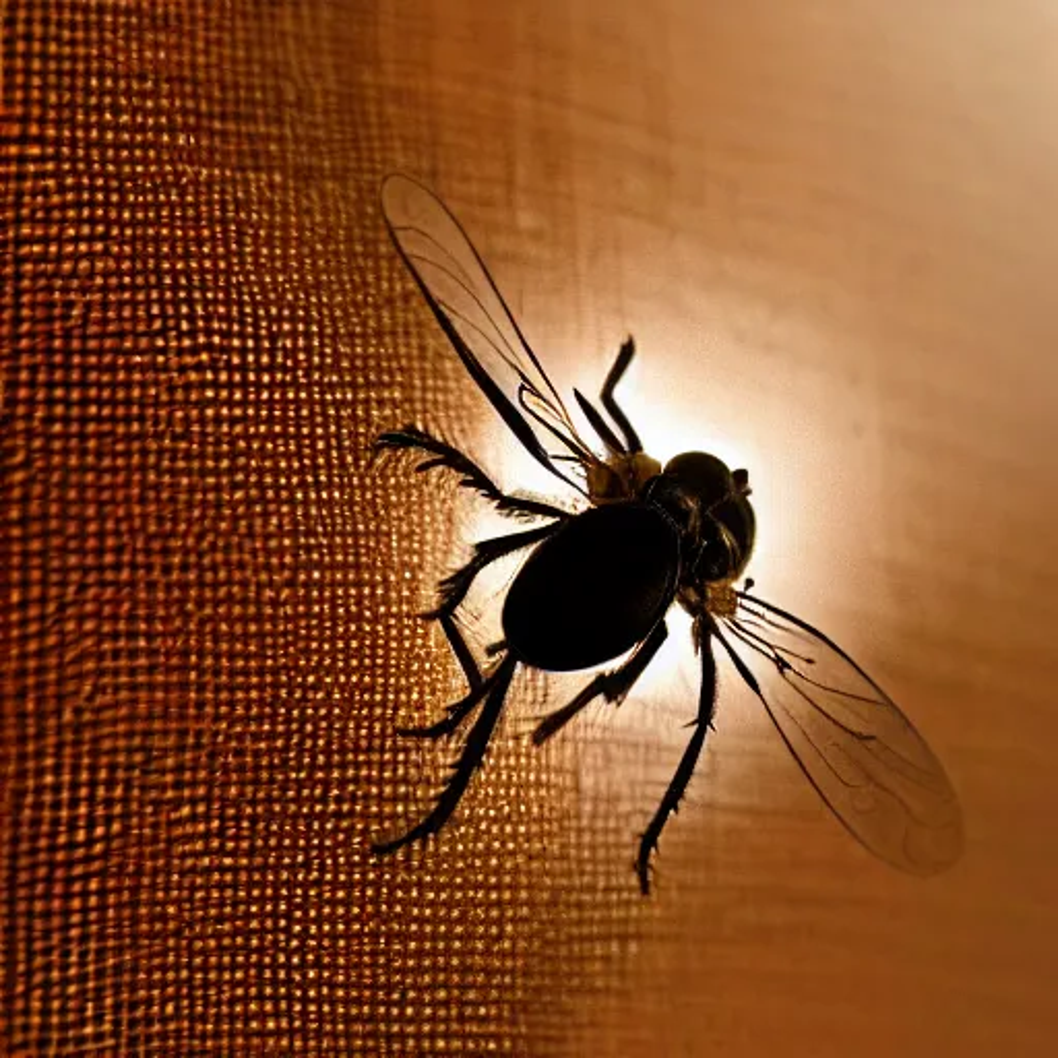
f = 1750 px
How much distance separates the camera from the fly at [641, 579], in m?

0.028 m

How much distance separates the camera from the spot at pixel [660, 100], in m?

0.032 m

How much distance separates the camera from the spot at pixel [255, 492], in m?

0.028 m

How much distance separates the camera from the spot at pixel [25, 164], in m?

0.028 m

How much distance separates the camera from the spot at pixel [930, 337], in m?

0.034 m

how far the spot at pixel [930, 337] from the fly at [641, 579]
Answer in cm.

1.0 cm

